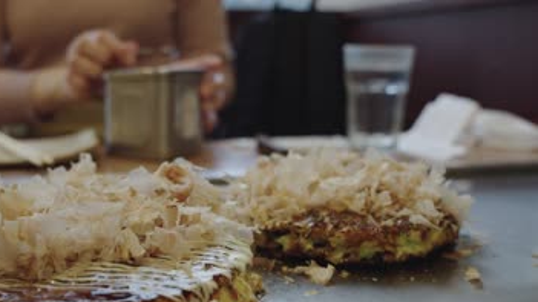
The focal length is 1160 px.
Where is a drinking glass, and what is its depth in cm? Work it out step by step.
Position in the image: (376, 92)
Endpoints: (371, 147), (380, 45)
Size in pixels = sqrt((380 - 371)**2 + (147 - 45)**2) = 102 px
Actual size ~ 9.9 cm
Distance = focal length * actual size / size in pixels = 1160 * 9.9 / 102 = 112.6 cm
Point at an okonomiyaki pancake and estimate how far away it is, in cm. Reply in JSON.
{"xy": [82, 264], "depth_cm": 69.1}
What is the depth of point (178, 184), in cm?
77.8
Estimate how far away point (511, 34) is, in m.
1.371
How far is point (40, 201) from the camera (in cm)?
72.0
